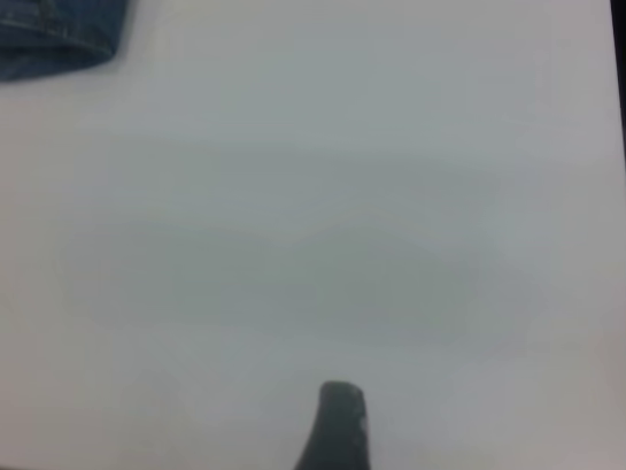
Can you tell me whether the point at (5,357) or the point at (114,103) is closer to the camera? the point at (5,357)
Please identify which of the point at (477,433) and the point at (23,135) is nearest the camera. the point at (477,433)
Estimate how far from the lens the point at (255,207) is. 46.0 cm
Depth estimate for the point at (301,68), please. 50.4 cm
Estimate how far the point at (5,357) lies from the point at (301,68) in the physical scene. 27.6 cm
